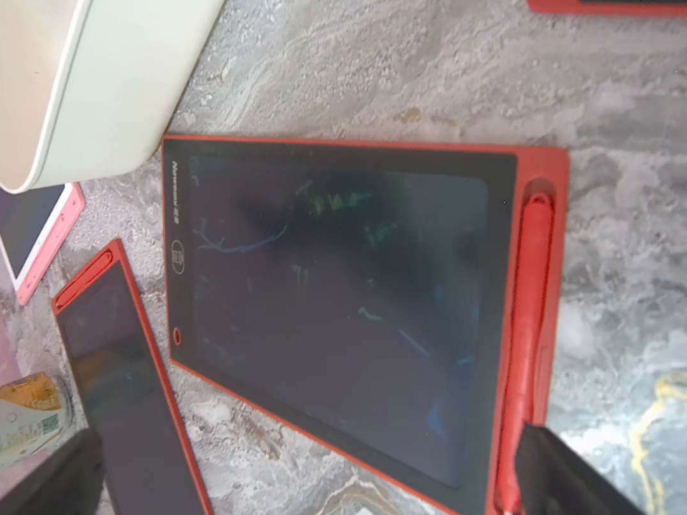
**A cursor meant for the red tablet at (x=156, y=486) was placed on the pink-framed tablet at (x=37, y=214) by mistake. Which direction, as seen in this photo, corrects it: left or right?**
right

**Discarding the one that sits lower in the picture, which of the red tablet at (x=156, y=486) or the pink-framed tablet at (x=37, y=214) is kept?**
the pink-framed tablet

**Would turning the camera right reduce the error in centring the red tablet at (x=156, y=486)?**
no

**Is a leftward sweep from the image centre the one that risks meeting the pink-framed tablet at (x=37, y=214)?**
yes

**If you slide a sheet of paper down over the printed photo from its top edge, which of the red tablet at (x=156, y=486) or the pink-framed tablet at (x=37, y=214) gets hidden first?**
the pink-framed tablet

